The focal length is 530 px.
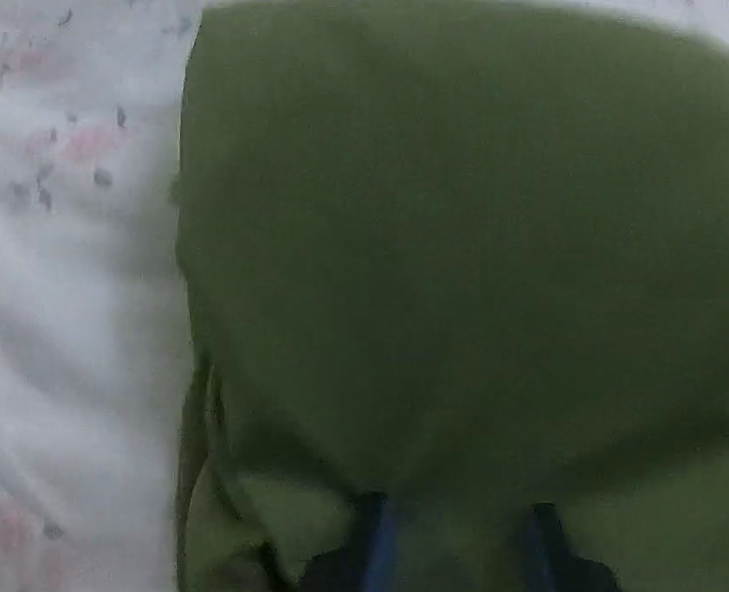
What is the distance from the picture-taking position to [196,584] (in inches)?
4.09

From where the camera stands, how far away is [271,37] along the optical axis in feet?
0.399

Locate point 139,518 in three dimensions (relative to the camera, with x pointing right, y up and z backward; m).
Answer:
(-0.059, -0.053, -0.119)

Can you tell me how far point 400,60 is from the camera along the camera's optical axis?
115 millimetres

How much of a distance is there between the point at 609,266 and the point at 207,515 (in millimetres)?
105

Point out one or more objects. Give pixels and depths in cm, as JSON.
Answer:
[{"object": "white floral bedsheet", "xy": [20, 313], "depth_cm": 13.4}, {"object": "folded olive-green cotton pants", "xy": [522, 279], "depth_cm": 10.9}]

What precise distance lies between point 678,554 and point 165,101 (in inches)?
8.16

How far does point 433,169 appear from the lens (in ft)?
0.367

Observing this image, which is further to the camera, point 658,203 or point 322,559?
point 658,203

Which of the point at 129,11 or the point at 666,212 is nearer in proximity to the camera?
the point at 666,212

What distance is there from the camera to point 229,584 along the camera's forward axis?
103 millimetres

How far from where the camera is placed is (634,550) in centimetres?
10.4

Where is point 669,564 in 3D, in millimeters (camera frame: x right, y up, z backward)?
(74, -65, -103)

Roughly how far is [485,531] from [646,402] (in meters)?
0.048

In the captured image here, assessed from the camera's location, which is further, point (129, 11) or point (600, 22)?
point (129, 11)

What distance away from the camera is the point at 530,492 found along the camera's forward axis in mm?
108

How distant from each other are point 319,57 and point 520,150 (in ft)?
0.168

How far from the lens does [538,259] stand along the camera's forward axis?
0.358 ft
